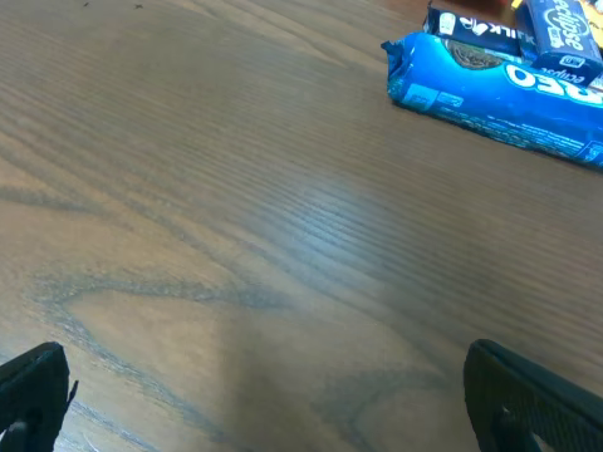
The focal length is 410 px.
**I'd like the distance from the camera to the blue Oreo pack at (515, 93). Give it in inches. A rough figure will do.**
10in

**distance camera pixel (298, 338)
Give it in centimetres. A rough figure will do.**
19cm

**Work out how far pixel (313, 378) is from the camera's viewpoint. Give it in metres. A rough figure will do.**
0.18m

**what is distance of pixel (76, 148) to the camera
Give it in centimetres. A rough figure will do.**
22cm

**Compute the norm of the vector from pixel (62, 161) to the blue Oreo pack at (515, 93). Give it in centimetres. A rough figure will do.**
26cm

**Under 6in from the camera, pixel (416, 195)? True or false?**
false

